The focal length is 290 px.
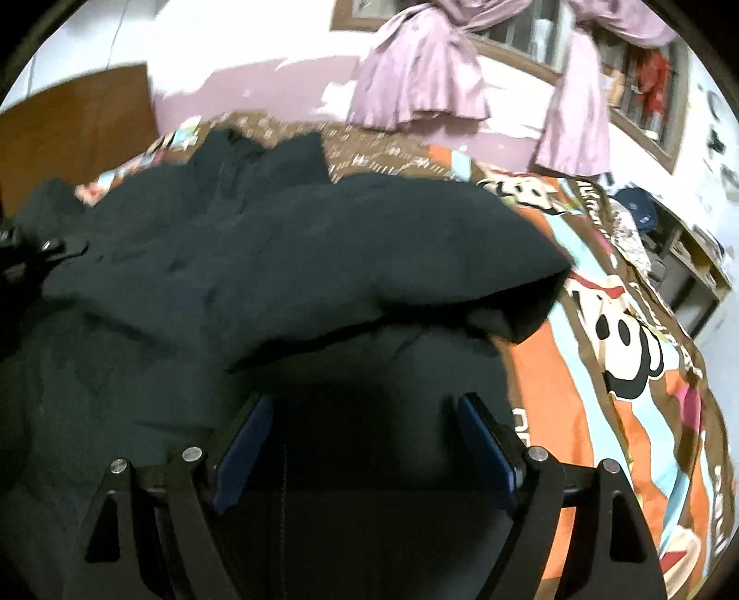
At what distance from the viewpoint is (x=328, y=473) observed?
103 millimetres

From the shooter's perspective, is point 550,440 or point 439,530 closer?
point 439,530

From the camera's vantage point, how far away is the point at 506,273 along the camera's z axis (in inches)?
4.60

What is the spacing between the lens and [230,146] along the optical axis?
1.036ft

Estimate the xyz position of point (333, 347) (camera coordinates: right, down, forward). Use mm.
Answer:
(-16, 14, 145)

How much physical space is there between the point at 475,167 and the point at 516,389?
0.805 metres

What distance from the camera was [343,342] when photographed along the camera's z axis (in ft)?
0.484

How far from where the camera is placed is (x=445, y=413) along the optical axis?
12.4 centimetres

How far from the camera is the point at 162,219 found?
0.241 metres

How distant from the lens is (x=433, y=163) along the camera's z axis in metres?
0.432

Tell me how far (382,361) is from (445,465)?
0.059 meters

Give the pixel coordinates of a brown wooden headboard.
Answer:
[79,120]

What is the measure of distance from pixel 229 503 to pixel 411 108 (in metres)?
1.037

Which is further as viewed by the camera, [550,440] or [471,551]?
[550,440]

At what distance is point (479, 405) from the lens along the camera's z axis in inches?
4.00

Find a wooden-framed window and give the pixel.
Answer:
(645, 120)

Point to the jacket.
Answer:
(300,259)

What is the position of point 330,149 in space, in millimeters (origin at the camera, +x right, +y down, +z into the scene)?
(-92, -461, 659)

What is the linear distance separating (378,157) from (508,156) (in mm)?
790

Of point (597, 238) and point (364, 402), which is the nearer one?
point (364, 402)
